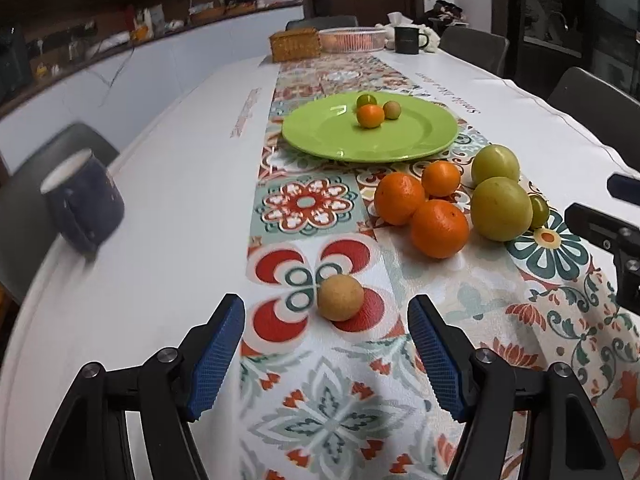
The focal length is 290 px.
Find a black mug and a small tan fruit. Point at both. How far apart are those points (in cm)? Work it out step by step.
Black mug: at (405, 36), depth ≈ 76.1 cm
Small tan fruit: at (341, 294), depth ≈ 15.6 cm
Offset across the image ≈ 69.4 cm
Depth offset = 76.1 − 15.6 = 60.5 cm
Total distance = √(offset across the image² + depth offset²) = √(69.4² + 60.5²) = 92.1 cm
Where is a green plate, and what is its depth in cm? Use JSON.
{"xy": [325, 129], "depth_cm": 35.2}
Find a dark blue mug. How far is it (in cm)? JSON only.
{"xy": [83, 199], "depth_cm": 21.0}
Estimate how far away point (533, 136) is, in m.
0.33
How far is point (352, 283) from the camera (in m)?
0.16
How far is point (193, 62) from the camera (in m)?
1.61
